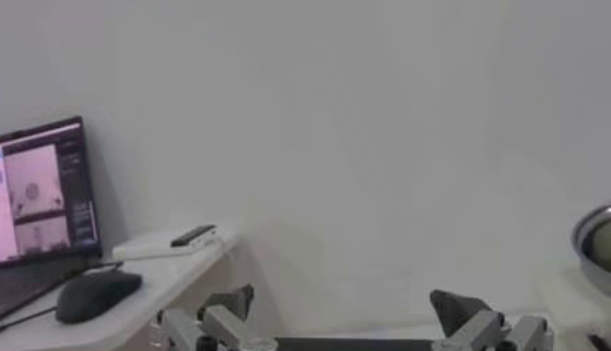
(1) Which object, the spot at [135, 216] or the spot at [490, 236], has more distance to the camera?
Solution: The spot at [135, 216]
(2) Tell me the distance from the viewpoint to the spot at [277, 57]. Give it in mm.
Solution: 742 mm
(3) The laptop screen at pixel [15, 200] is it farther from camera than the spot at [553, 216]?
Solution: Yes
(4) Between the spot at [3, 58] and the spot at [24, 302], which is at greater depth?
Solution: The spot at [3, 58]
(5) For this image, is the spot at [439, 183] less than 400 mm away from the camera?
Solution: No
